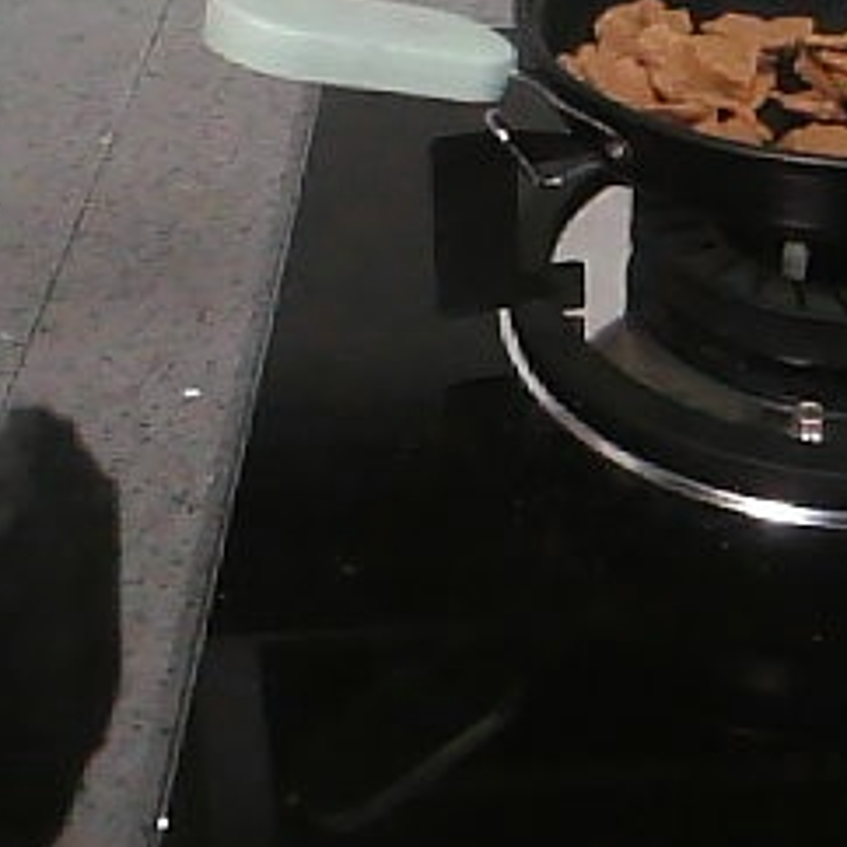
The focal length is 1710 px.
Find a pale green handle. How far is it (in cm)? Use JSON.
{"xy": [278, 29], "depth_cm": 32.7}
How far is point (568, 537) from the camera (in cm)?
37.8
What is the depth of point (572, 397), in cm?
40.3
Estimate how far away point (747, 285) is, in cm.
40.4
